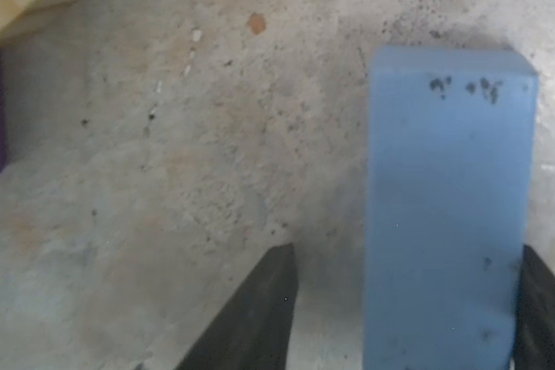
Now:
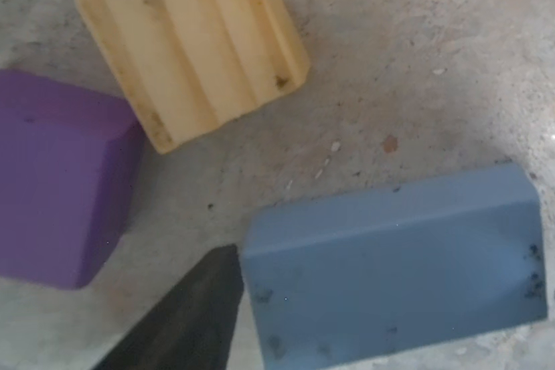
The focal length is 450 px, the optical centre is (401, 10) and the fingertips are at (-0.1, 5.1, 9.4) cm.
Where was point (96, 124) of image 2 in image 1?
out of view
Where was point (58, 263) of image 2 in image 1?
out of view
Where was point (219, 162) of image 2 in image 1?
[80, 73]
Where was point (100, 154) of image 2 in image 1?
out of view
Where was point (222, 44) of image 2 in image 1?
out of view
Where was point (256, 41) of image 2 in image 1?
out of view
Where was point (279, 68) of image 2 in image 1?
out of view
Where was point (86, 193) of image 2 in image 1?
out of view
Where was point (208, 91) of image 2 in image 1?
out of view
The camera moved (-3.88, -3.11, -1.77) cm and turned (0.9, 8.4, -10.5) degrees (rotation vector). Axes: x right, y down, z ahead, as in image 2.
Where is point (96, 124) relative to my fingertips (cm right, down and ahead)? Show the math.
Match in image 1: out of view, so can't triangulate
Estimated depth ≈ 8.2 cm
Right of the camera ≈ -5.6 cm
Down from the camera ≈ 1.9 cm
From the fingertips = (right, down, depth) - fingertips = (-5.6, 1.9, 8.2) - (-0.1, 5.1, 9.4) = (-5.5, -3.2, -1.2) cm
Is that point where the fingertips would close? no
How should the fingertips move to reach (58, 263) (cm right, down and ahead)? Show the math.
Match in image 1: out of view, so can't triangulate
Estimated depth ≈ 8.2 cm
Right of the camera ≈ -6.3 cm
Down from the camera ≈ 4.3 cm
From the fingertips = (right, down, depth) - fingertips = (-6.3, 4.3, 8.2) - (-0.1, 5.1, 9.4) = (-6.2, -0.8, -1.2) cm
Is that point where the fingertips would close? no
